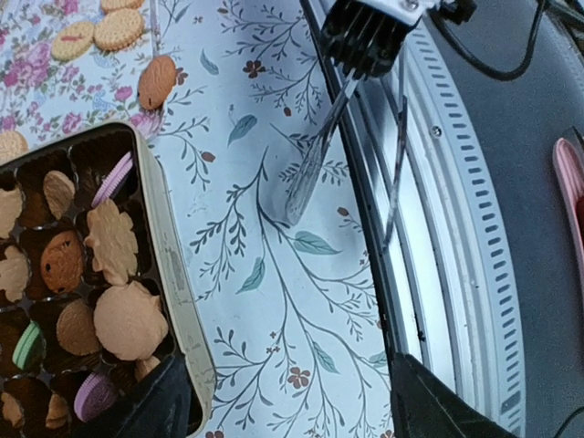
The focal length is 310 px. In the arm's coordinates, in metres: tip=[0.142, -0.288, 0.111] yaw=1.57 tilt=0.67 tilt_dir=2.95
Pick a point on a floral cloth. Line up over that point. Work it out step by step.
Floral cloth: pixel (286, 301)
Where the gripper would land: (267, 326)
Offset right in the image ≈ 0.014 m
Offset up in the image ≈ 0.017 m
Image right, in the arm's axes = (cos(yaw), sin(yaw)) = (cos(1.57), sin(1.57)) = (0.001, 1.000)
Image up, in the arm's axes = (-sin(yaw), cos(yaw)) = (-1.000, 0.001)
Move = offset right × image right + offset up × image up = 0.014 × (0.001, 1.000) + 0.017 × (-1.000, 0.001) = (-0.017, 0.014) m
Goal = tip + move = (0.142, -0.288) + (-0.017, 0.014) = (0.125, -0.274) m
Length of the move = √((-0.017)² + 0.014²) = 0.022 m
Lined up before moving (within 0.02 m)? 0.022 ≥ 0.02, so no
